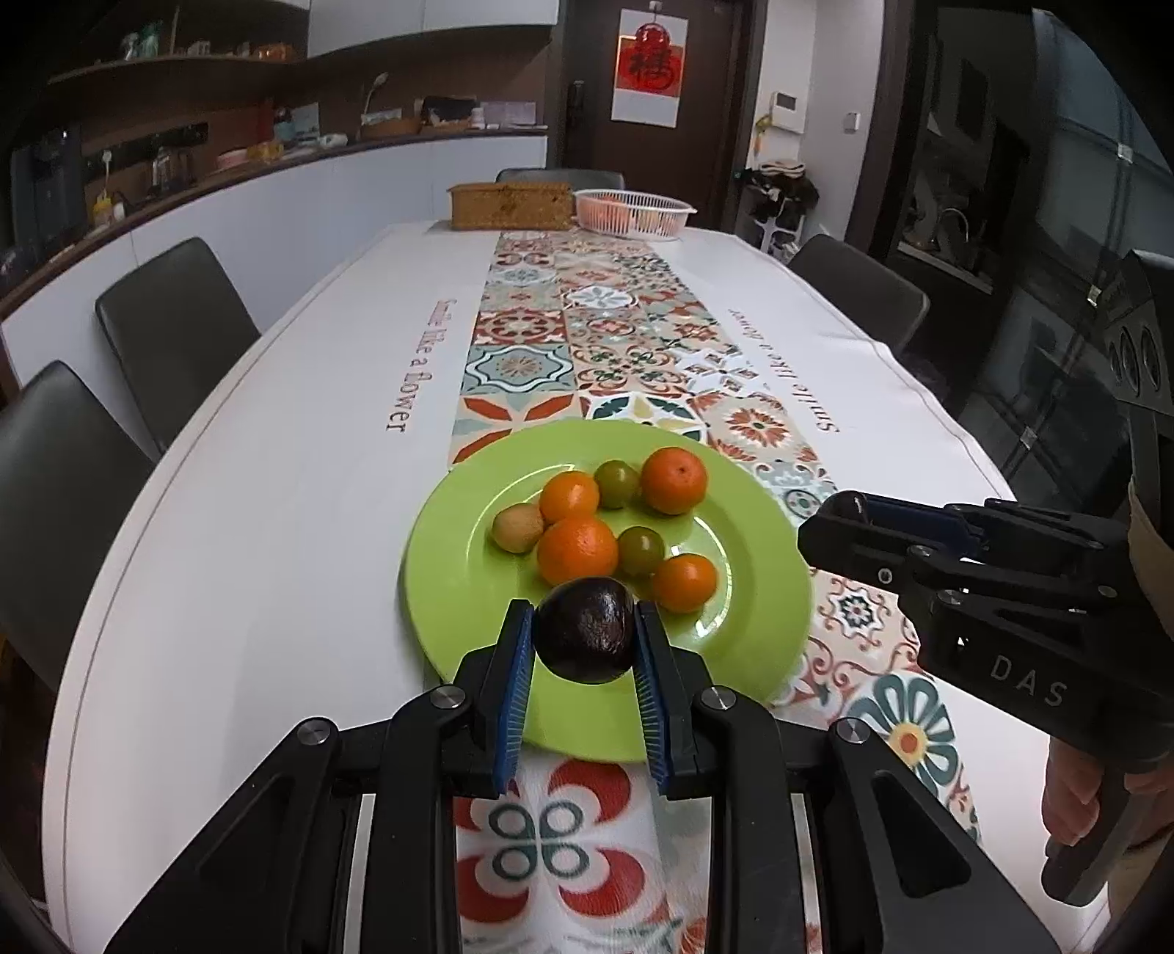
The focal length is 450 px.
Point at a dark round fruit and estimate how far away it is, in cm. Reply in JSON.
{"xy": [587, 637], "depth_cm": 10.5}
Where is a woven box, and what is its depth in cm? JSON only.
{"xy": [509, 205], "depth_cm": 77.6}
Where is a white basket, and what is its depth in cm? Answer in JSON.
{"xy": [634, 213], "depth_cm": 76.9}
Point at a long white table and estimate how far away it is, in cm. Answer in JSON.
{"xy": [293, 478], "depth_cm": 28.2}
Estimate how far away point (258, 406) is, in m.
0.342
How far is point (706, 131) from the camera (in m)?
1.665
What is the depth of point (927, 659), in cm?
7.7
